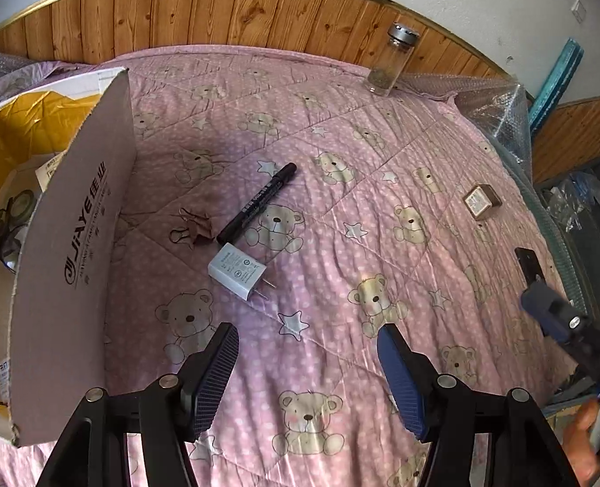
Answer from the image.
Operator: Find the distance between pixel <398, 322> and pixel <260, 205>. I need it in cm. Round it.
Robot: ~19 cm.
Operator: Tell me how far it is between pixel <377, 369> and pixel <90, 328>. I need it in cm. Round it.
Robot: ~25 cm.
Operator: If you stretched a string from pixel <464, 194> straight to pixel <103, 123>, how long would it be (cm)? Round it.
Robot: ~53 cm.
Operator: Which is more close to camera, pixel <260, 205> or pixel <90, 328>?
Robot: Pixel <90, 328>.
Operator: Estimate depth: pixel <464, 194>. I need it in cm. Round it.
Robot: ~42 cm.
Operator: Verify: pixel <103, 123> has smaller depth from the camera than pixel <398, 322>.
Robot: Yep.
Operator: So how far away from us is pixel <416, 303> in this picture (cm)? Round it.
Robot: ~27 cm.
Operator: Tell me how far into the scene pixel <377, 369> sits, measured from the camera. I need it in cm. Round it.
Robot: ~22 cm.
